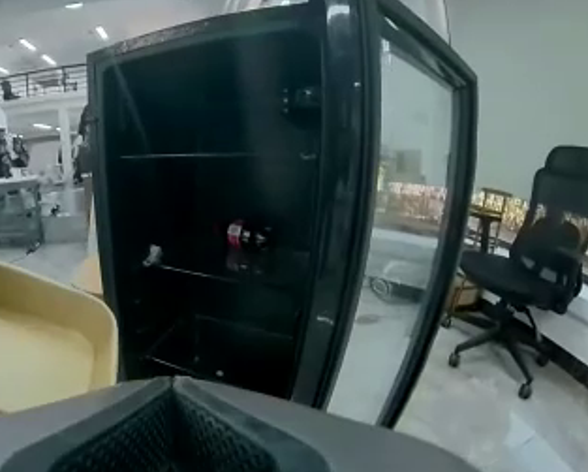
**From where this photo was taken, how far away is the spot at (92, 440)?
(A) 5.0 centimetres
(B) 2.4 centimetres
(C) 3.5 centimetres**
A

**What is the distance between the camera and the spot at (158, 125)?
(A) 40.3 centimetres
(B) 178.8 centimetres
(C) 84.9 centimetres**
A

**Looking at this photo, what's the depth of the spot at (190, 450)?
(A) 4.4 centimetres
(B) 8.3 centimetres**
B

